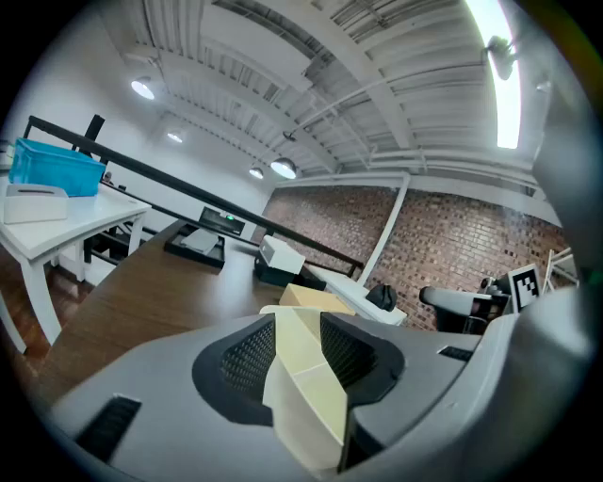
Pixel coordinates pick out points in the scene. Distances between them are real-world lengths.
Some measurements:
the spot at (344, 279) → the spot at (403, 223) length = 1.3 meters
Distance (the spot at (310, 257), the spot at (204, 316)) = 3.1 meters
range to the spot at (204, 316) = 0.3 meters
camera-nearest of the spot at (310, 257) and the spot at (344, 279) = the spot at (344, 279)
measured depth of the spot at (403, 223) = 1.9 meters
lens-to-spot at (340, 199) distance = 3.1 meters
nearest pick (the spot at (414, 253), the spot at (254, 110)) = the spot at (414, 253)
